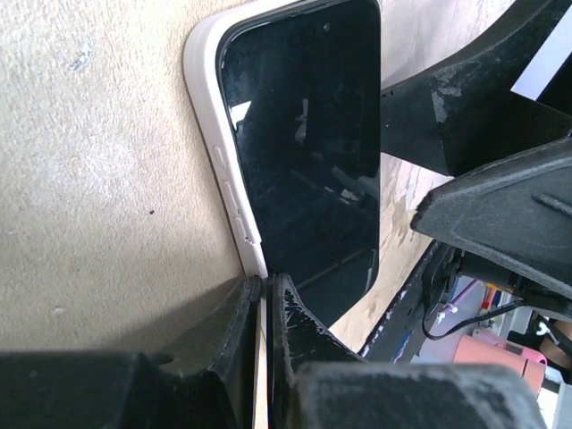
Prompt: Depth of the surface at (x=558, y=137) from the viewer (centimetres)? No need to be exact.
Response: Around 16 cm

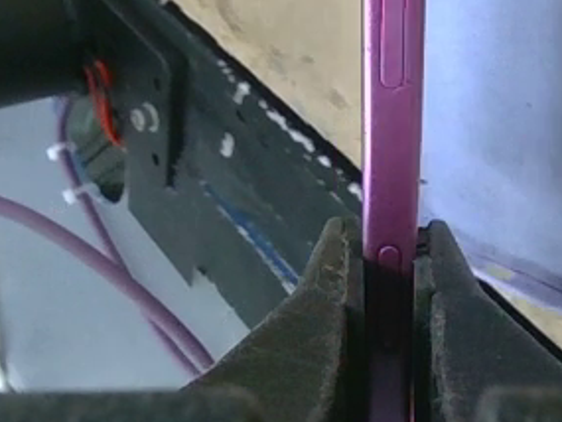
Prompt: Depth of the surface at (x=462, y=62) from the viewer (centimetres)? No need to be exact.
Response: Around 23 cm

